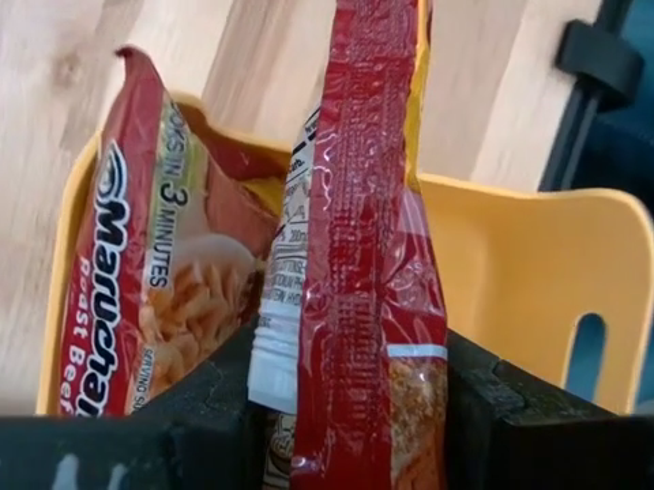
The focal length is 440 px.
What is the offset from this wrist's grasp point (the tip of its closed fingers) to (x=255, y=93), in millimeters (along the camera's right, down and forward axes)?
(-34, -88, 86)

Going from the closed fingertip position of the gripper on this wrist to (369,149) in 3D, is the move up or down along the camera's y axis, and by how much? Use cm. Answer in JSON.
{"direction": "up", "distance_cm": 3.5}

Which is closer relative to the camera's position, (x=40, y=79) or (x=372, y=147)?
(x=372, y=147)

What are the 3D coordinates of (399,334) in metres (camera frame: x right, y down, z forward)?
(0.010, 0.013, 0.064)

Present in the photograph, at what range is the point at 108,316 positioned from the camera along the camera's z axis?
0.088 meters

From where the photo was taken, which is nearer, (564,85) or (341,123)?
(341,123)

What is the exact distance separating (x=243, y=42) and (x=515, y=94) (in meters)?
0.148

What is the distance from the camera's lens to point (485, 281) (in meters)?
0.231

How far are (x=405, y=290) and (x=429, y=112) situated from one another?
0.183 m

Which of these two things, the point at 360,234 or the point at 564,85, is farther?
the point at 564,85

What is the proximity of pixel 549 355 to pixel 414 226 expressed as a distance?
160 mm

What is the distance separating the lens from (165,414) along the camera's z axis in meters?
0.056

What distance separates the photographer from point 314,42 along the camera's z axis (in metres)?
0.203

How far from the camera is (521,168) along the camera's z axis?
0.252 meters

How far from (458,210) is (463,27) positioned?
0.312ft

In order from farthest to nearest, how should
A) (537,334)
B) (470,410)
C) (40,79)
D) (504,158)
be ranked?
1. (504,158)
2. (537,334)
3. (40,79)
4. (470,410)

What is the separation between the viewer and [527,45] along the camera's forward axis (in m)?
0.244

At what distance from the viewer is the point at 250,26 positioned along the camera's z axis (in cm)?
19.2

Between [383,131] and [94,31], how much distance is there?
157 mm

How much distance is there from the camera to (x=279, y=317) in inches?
2.66

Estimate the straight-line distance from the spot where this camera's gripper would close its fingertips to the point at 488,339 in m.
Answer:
0.143

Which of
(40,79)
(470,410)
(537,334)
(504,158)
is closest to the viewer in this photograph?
(470,410)

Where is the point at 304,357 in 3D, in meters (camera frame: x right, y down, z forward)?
(-0.003, 0.016, 0.063)

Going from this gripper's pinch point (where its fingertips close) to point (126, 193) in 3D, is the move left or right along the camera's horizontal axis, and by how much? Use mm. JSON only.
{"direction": "left", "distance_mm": 41}

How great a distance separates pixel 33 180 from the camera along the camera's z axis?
16.9 centimetres

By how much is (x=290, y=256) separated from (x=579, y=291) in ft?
0.528

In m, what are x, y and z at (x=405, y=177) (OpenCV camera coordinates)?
(0.012, -0.010, 0.070)
